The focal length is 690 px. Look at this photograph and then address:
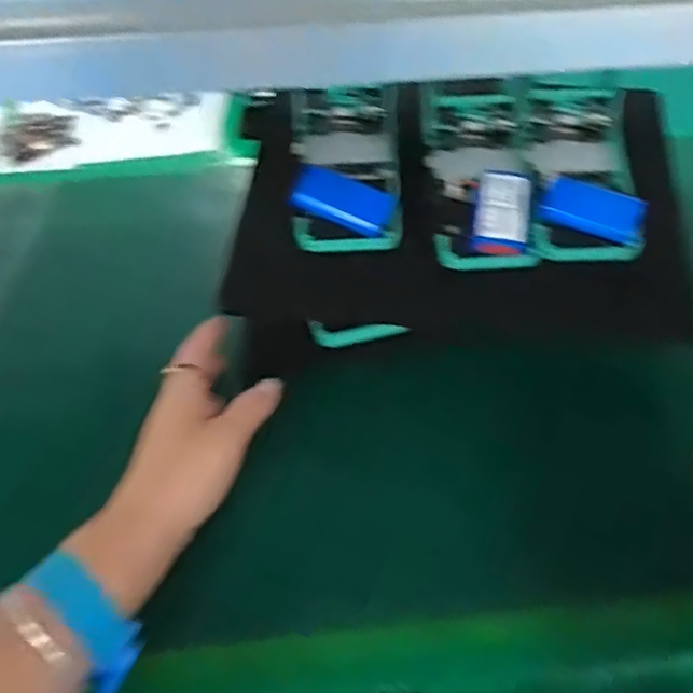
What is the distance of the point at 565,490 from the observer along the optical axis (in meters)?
0.484

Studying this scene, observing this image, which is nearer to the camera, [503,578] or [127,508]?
[127,508]

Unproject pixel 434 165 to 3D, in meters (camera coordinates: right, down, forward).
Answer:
(0.072, -0.146, 0.528)

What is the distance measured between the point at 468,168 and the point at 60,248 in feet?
1.235

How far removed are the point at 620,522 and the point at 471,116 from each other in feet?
1.035

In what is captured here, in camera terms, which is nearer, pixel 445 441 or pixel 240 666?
pixel 240 666

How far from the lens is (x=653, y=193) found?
0.497 m

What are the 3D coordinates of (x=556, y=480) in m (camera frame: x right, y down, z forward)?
(0.149, 0.089, 0.487)

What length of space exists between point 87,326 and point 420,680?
0.426m

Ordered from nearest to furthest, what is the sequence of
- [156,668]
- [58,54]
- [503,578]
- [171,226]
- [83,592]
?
[58,54] < [83,592] < [156,668] < [503,578] < [171,226]

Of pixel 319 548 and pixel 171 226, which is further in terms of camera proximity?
pixel 171 226

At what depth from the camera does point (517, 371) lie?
0.501 meters

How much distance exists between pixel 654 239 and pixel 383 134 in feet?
0.751

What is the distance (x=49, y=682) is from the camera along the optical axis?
36.2cm

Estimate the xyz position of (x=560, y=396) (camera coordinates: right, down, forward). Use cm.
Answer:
(15.6, 3.2, 49.4)

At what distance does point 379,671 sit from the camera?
1.354 feet

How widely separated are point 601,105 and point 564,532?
325 mm

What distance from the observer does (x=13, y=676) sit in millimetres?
353

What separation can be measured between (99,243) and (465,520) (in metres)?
0.416

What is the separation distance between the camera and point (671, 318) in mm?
471

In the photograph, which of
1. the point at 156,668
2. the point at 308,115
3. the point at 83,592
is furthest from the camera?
the point at 308,115

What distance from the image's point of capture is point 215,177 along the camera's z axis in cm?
69.6

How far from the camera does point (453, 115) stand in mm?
523
